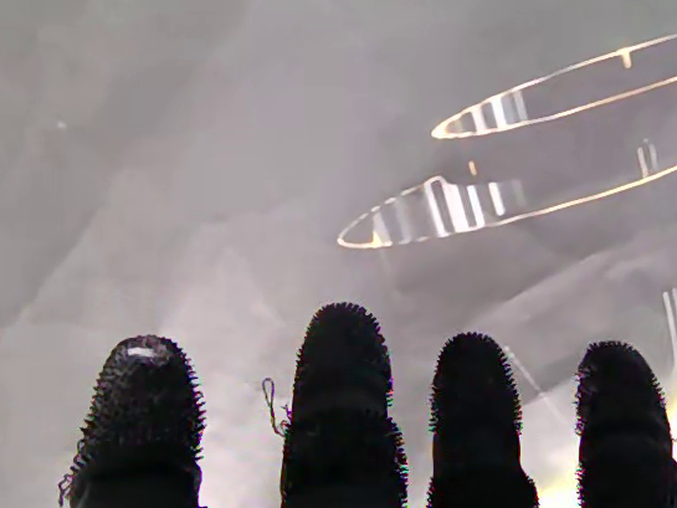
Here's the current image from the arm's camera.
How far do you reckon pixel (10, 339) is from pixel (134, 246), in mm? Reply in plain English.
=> The 3D distance between pixel (10, 339) and pixel (134, 246) comes to 105 mm.
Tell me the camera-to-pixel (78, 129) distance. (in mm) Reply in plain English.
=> Pixel (78, 129) sits 504 mm from the camera.
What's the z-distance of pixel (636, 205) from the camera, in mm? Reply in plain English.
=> Pixel (636, 205) appears at a camera distance of 605 mm.
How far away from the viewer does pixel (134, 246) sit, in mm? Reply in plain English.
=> Seen from the camera, pixel (134, 246) lies at a depth of 539 mm.
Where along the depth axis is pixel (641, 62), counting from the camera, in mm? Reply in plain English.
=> The estimated depth of pixel (641, 62) from the camera is 567 mm.
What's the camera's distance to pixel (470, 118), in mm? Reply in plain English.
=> Pixel (470, 118) sits 575 mm from the camera.
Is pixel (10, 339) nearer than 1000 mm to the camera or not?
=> Yes.
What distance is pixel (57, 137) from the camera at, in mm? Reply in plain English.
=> Pixel (57, 137) is at a depth of 503 mm.
